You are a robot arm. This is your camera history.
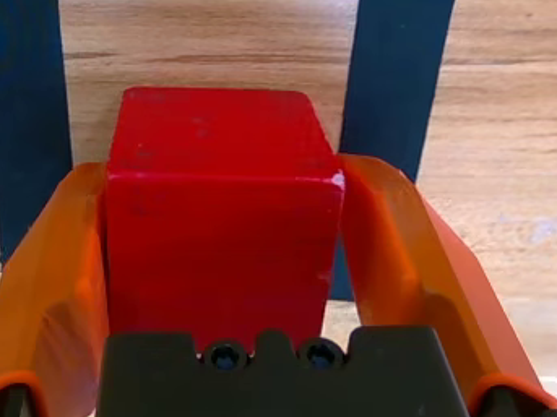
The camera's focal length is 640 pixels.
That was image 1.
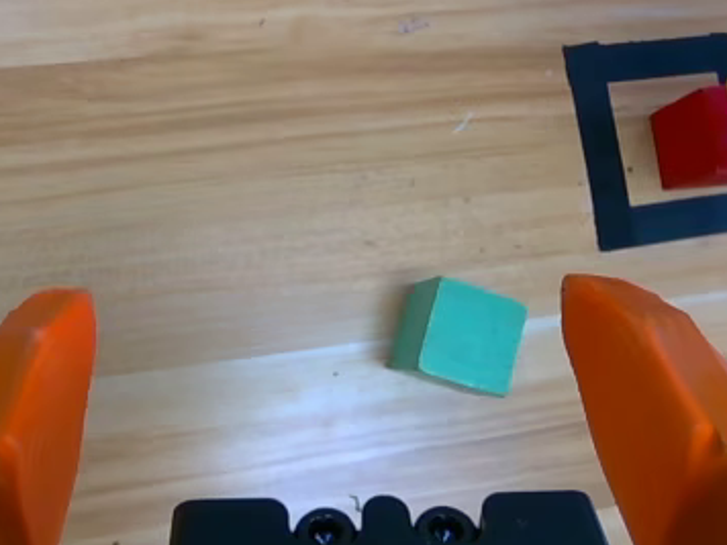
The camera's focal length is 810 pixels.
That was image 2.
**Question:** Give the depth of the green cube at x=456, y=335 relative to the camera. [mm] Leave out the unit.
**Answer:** 332

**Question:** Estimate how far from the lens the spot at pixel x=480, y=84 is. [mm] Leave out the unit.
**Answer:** 393

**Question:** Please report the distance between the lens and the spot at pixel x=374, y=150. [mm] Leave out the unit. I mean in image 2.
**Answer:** 375

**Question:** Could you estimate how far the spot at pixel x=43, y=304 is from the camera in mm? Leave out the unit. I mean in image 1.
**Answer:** 93

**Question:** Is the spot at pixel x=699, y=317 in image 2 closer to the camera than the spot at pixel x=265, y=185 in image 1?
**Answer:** no

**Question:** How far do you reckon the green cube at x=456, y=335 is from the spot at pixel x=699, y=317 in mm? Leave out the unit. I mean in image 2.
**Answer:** 147

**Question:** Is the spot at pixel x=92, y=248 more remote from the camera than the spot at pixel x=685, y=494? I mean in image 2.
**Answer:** yes

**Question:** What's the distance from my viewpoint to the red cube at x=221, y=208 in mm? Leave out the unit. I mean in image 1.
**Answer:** 106

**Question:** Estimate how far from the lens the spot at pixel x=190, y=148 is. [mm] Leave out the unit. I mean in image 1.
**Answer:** 111

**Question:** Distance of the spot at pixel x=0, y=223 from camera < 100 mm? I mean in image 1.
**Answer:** no

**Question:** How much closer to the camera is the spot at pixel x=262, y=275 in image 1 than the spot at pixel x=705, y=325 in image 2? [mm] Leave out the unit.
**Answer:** 294

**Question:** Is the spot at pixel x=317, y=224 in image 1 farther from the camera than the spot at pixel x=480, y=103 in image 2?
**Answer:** no

